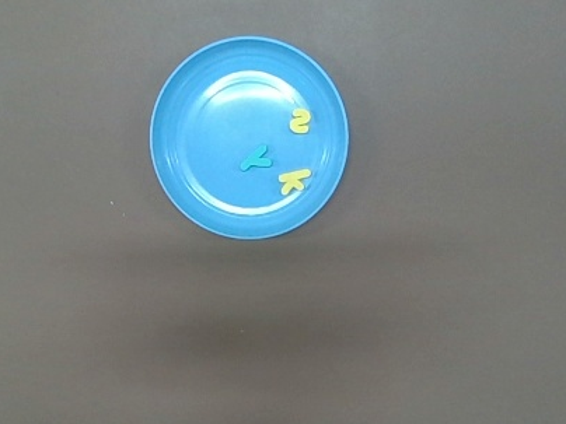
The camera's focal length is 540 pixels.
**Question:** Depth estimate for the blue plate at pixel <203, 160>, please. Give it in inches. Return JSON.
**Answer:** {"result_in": 22.2}

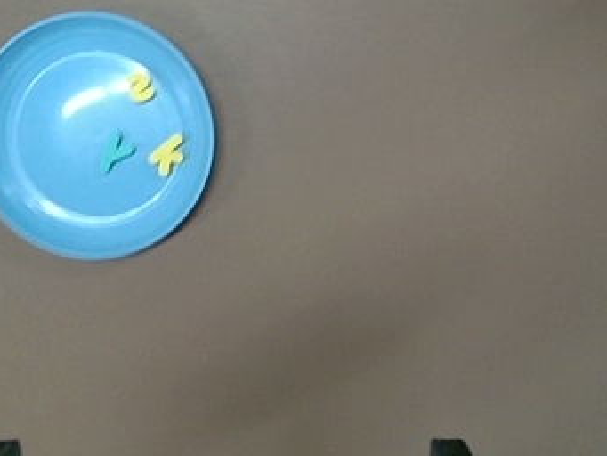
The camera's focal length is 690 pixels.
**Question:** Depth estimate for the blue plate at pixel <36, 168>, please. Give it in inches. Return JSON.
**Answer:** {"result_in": 22.0}

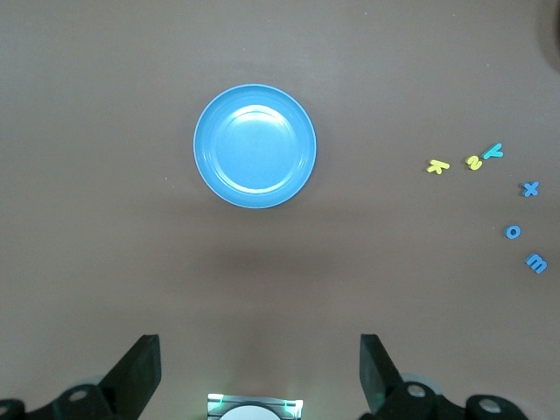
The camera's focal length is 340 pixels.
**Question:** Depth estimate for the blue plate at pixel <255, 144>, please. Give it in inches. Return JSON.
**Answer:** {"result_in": 22.0}

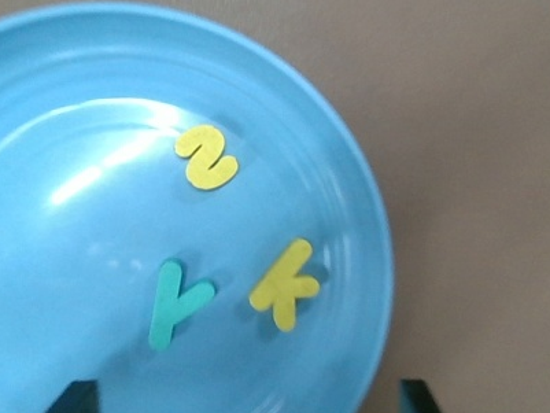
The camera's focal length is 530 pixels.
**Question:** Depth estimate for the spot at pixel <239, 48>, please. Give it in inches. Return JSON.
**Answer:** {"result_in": 7.3}

